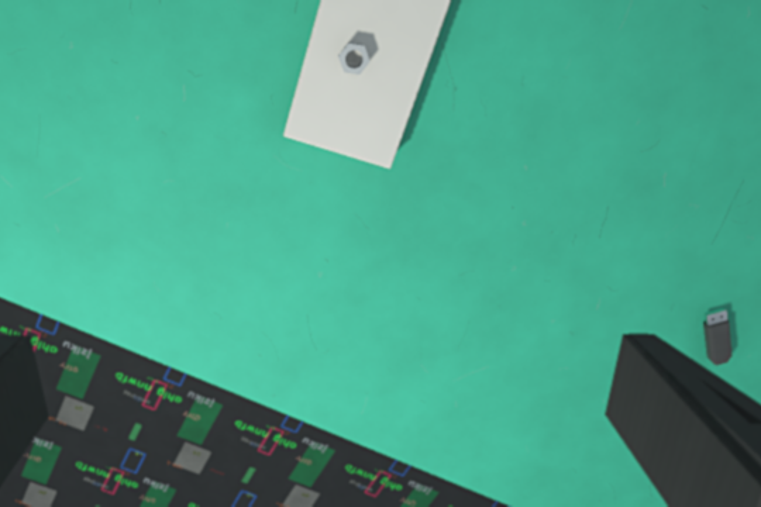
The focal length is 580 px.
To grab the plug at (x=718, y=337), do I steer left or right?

right

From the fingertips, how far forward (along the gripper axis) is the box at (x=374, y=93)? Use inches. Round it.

11 inches

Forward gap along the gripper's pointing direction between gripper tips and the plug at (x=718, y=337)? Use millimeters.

294 millimeters

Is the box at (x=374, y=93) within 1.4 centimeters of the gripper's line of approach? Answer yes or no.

no

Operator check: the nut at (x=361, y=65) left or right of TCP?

right

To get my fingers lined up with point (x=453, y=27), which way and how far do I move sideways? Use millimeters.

77 millimeters right

